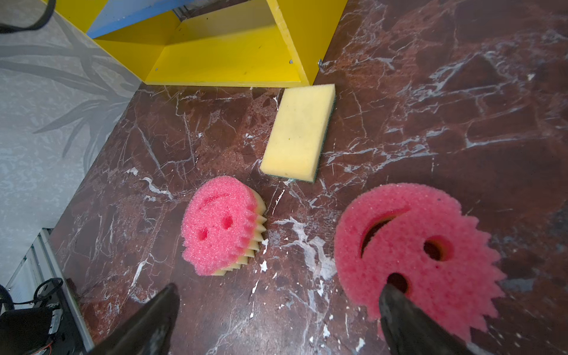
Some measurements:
Operator: Down or up: in the picture, where is the yellow sponge at <293, 151> compared with the orange-faced sponge at <223, 219>?
Robot: up
Operator: In the photo, does the orange-faced sponge at <223, 219> need to be moved right or left to come in line with the stationary gripper?
Robot: right
Operator: Hey, if someone wanted to slide the yellow sponge at <293, 151> so it lines up with the gripper, would they push it right or left in the photo?
Robot: left
